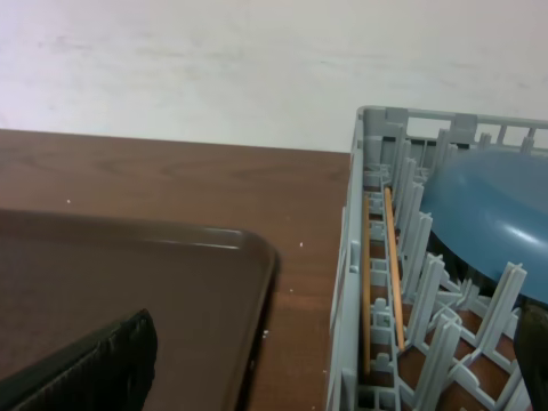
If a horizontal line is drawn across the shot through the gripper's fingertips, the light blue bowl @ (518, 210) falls above it.
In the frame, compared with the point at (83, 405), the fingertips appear higher.
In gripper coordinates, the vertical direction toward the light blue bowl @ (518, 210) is down.
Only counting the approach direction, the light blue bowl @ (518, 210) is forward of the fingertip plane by 7.1in.
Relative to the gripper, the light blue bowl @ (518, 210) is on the right.
